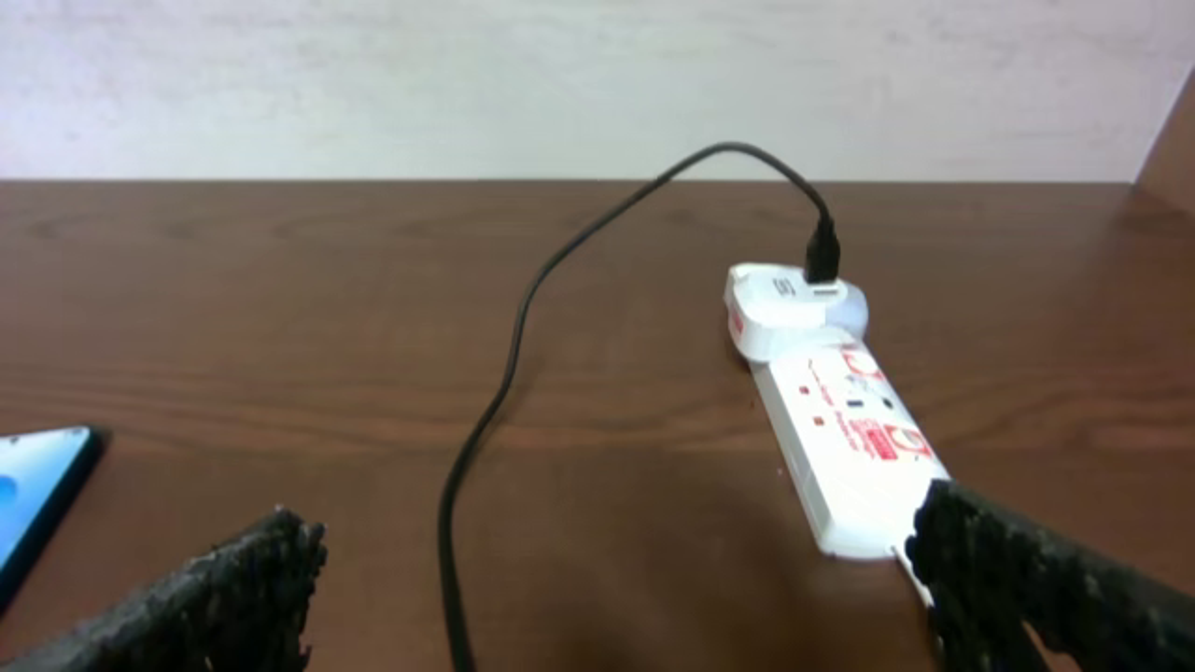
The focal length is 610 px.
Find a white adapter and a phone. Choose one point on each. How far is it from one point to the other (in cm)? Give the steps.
White adapter: pixel (861, 458), depth ≈ 27.0 cm
Phone: pixel (47, 458), depth ≈ 28.9 cm
Difference across the image ≈ 38.3 cm
Depth difference = 28.9 - 27.0 = 1.9 cm
Total distance = sqrt(difference across the image^2 + depth difference^2) = sqrt(38.3^2 + 1.9^2) = 38.3 cm
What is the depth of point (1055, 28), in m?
0.518
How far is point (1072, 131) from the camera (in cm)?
57.1
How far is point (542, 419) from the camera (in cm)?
32.7
